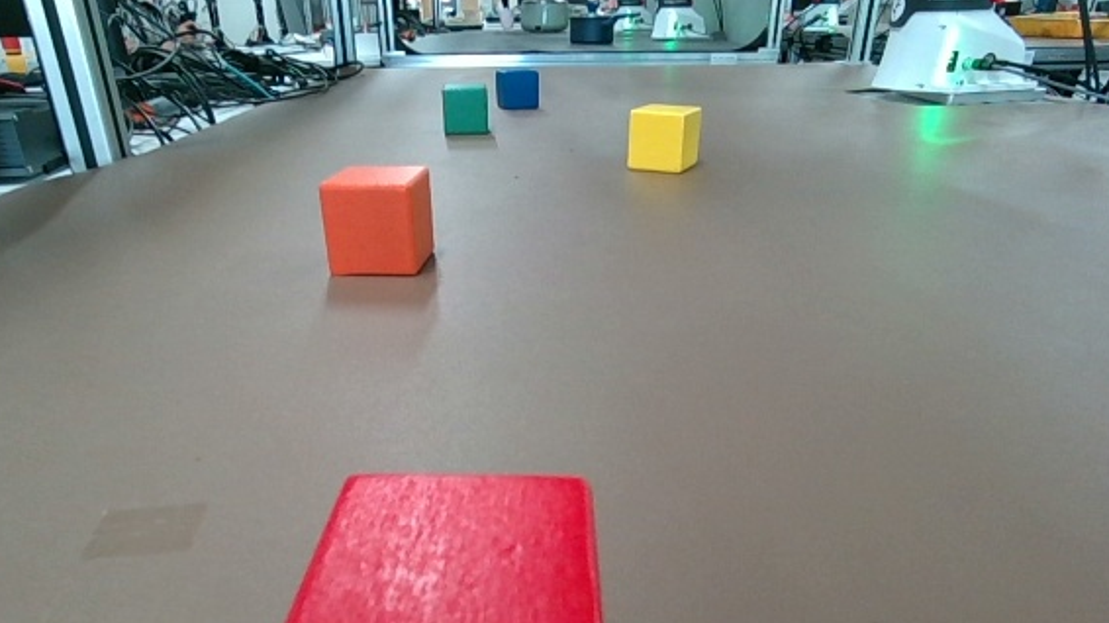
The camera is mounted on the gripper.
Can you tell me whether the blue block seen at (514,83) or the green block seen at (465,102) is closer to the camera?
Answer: The green block
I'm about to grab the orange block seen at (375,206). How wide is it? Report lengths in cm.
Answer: 5.8 centimeters
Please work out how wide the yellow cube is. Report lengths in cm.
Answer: 6.2 centimeters
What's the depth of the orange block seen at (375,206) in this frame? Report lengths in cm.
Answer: 39.8 centimeters
